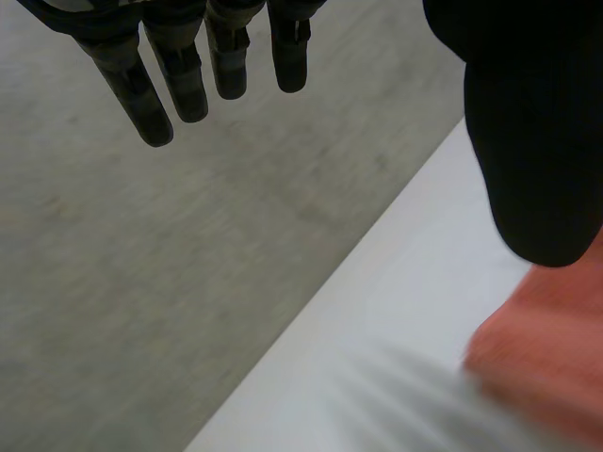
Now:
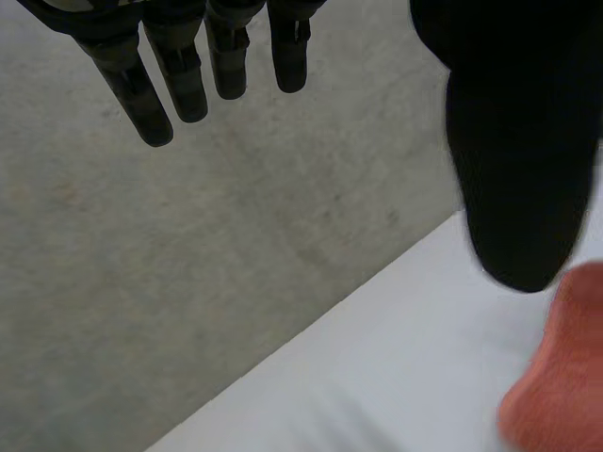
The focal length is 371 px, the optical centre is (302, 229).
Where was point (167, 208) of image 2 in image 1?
[158, 198]
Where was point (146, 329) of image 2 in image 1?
[167, 320]
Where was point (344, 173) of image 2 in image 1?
[325, 127]
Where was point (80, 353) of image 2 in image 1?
[109, 358]
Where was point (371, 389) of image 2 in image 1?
[401, 317]
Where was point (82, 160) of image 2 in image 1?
[61, 169]
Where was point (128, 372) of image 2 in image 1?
[160, 366]
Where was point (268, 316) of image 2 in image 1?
[283, 283]
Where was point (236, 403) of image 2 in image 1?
[273, 369]
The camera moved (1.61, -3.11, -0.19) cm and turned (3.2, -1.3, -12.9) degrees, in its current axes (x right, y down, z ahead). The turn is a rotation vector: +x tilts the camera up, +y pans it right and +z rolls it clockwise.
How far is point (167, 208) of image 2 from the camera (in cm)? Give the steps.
Match in image 1: (158, 198)
Lens distortion: small
Corrected for the turn = (158, 198) rotated by (-3.2, 1.3, 12.9) degrees = (176, 189)
Disparity in y = 189 − 208 = -19 px
Pixels from centre = 189 − 229 = -40 px
Depth = (focal length × move down − pixels from centre × move ahead) / disparity = (371 × (-3.11) − (-40) × (-0.19)) / (-19) = (-1153.81 − 7.6) / (-19) = -1161.41 / (-19) = 61.1 cm
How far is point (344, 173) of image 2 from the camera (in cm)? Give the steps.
Match in image 1: (325, 127)
Lens distortion: small
Corrected for the turn = (325, 127) rotated by (-3.2, 1.3, 12.9) degrees = (353, 157)
Disparity in y = 157 − 173 = -16 px
Pixels from centre = 157 − 229 = -72 px
Depth = (focal length × move down − pixels from centre × move ahead) / disparity = (371 × (-3.11) − (-72) × (-0.19)) / (-16) = (-1153.81 − 13.68) / (-16) = -1167.49 / (-16) = 73.0 cm
